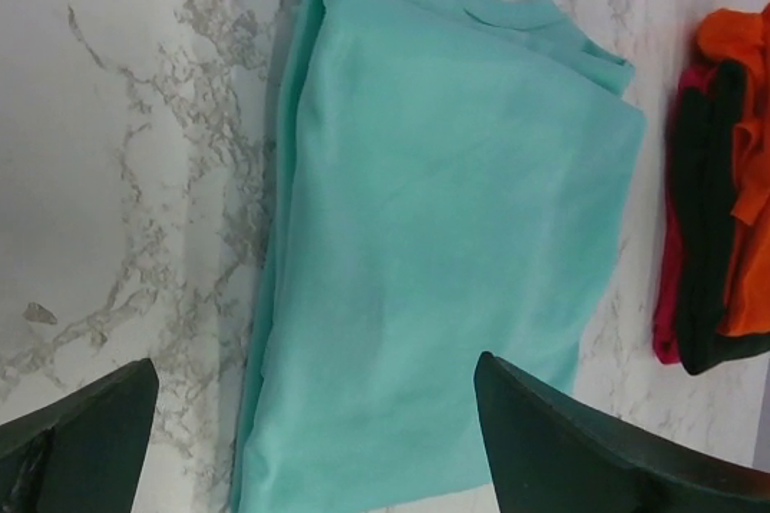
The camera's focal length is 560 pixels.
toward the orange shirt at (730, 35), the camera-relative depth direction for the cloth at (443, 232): farther
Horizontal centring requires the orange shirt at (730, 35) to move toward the left.
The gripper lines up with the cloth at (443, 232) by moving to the right.
